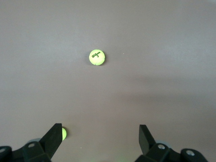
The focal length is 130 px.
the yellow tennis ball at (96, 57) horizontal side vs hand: Left.
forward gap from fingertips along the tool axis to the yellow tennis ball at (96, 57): 403 mm.
